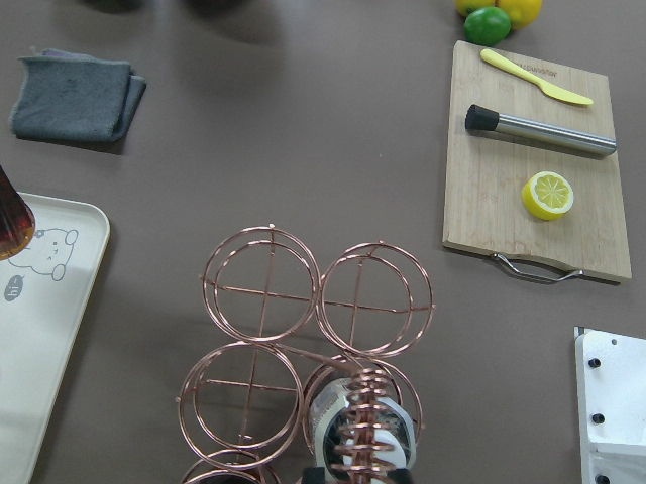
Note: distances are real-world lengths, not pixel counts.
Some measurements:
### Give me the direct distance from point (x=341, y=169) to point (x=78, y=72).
35.3 cm

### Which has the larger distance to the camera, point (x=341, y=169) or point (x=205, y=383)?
Point (x=341, y=169) is farther.

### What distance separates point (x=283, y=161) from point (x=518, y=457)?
approx 42.8 cm

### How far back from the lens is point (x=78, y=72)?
Looks like 58.7 cm.

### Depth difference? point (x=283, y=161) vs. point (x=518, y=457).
It's 9.7 cm deeper.

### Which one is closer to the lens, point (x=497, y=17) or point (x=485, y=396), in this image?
Point (x=485, y=396) is nearer the lens.

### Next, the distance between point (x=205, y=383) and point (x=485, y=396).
Best guess: 30.0 cm.

